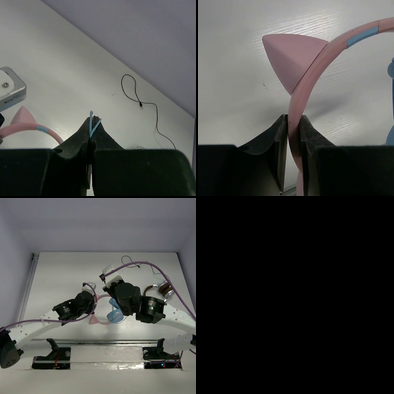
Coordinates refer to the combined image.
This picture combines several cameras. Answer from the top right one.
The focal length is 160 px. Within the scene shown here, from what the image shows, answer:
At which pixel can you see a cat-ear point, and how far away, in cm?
(291, 57), 11.5 cm

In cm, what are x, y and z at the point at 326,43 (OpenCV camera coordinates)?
(2.3, -4.0, 11.8)

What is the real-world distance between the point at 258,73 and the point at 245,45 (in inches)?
2.00

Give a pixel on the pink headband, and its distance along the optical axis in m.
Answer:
(309,78), 0.114 m

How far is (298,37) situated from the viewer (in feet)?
0.391

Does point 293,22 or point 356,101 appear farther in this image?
point 356,101

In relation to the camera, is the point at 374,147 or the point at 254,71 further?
the point at 254,71

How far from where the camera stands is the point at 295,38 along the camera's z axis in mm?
119

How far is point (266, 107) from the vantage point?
282 millimetres

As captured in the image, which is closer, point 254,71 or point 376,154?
point 376,154

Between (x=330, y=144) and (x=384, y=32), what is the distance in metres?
0.087

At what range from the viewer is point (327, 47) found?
114 millimetres

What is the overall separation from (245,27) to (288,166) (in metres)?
0.254

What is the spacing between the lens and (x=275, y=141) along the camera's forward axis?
86mm

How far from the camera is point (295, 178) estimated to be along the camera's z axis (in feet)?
0.960

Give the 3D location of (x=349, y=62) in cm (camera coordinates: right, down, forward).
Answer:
(10.2, -6.7, 30.5)

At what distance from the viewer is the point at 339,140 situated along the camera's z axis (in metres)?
0.306

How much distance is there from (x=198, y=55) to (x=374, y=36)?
0.321m

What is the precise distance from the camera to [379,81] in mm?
317
